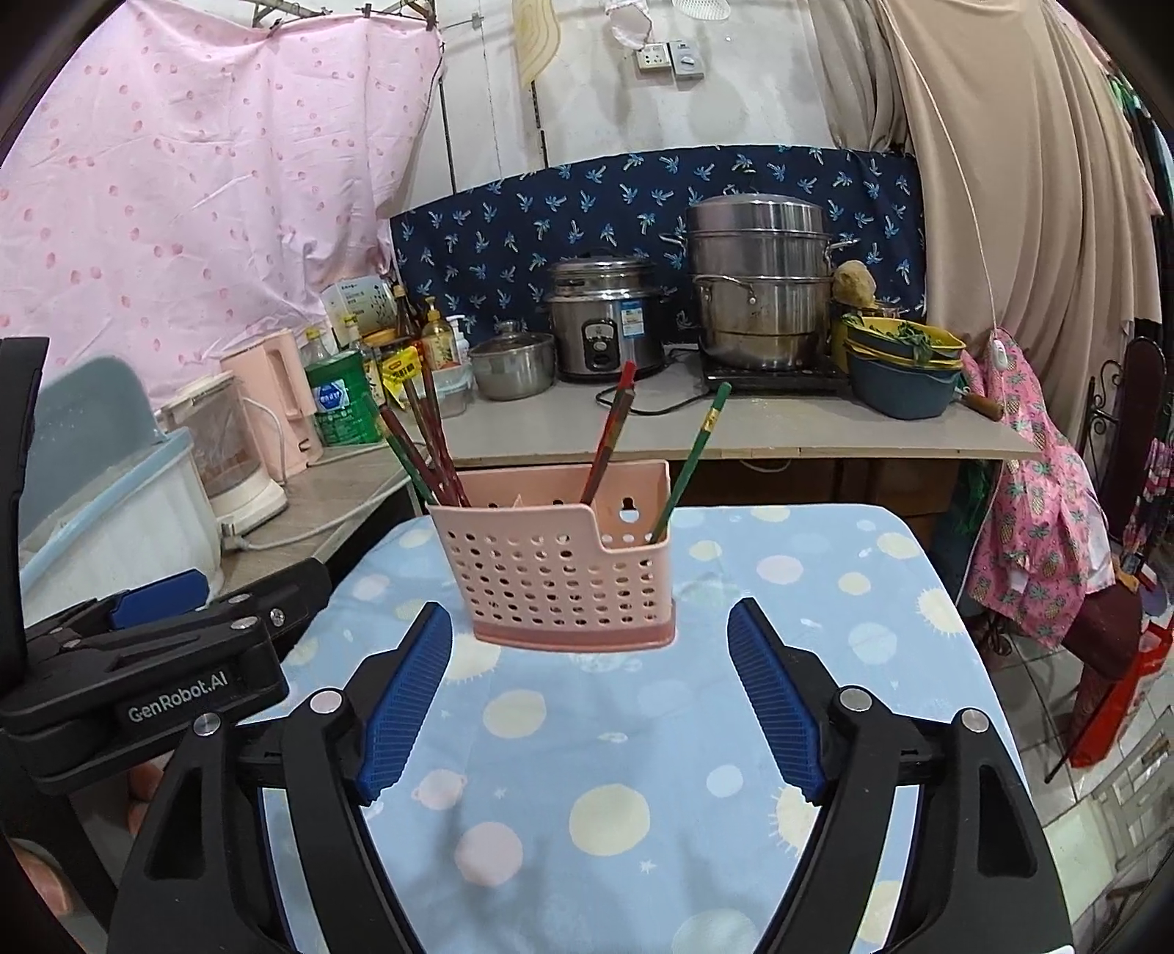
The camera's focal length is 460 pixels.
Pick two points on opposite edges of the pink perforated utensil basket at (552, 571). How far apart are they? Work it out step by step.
Physical size ≈ 15.9 cm
Opposite edges: (548, 466), (557, 650)
Apparent size = sqrt((557 - 548)^2 + (650 - 466)^2) = 184 px
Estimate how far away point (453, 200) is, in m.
1.01
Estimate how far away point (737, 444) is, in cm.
62.4
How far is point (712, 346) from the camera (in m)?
0.82
